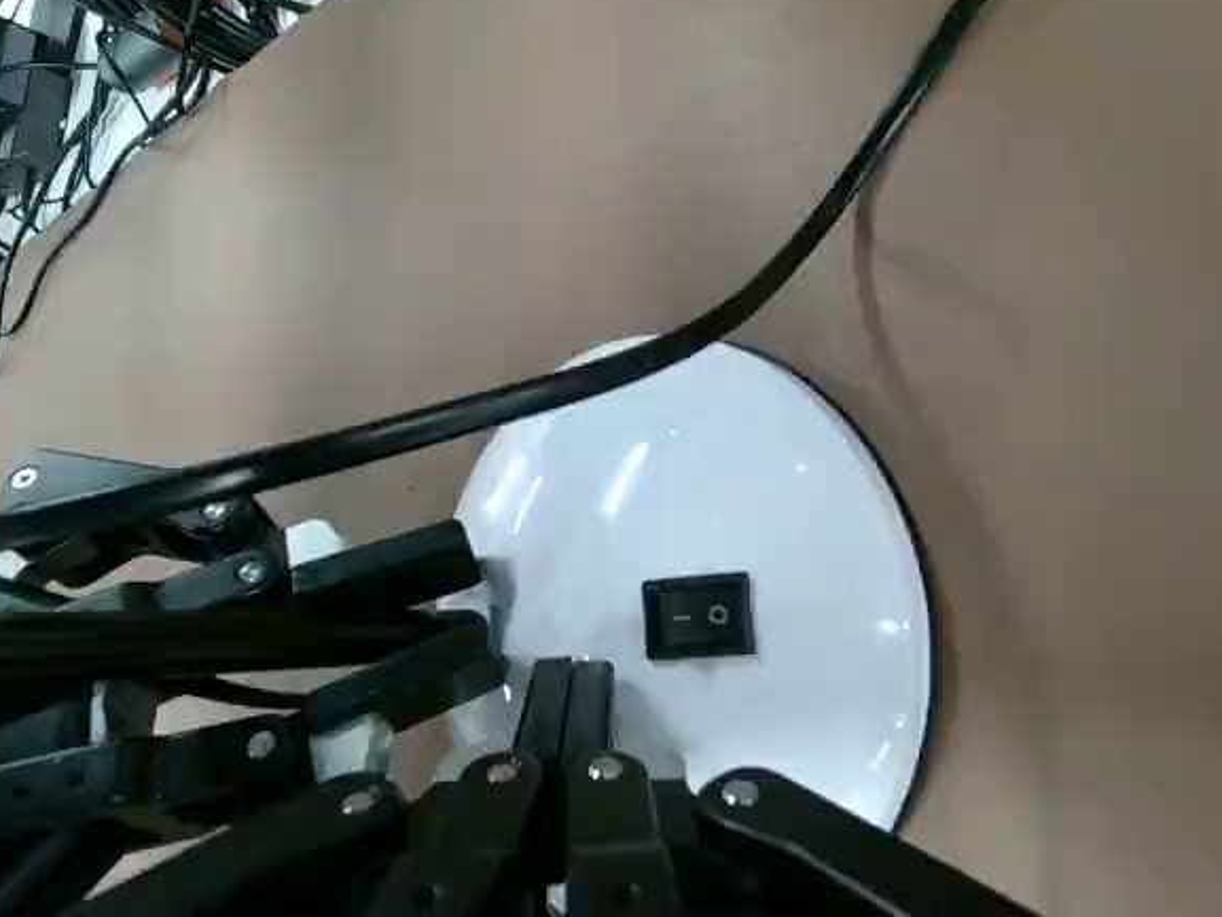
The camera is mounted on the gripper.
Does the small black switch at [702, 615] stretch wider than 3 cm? nope
